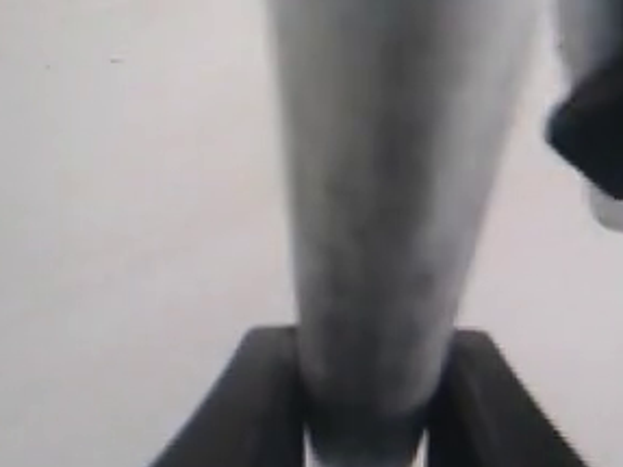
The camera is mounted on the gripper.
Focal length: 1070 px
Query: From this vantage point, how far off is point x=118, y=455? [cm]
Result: 32.2cm or so.
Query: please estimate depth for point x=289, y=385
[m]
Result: Depth: 0.102m.
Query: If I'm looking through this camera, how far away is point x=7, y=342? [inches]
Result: Around 12.1in.
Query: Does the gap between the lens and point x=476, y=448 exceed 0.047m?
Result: yep
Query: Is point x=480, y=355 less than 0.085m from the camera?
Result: nope
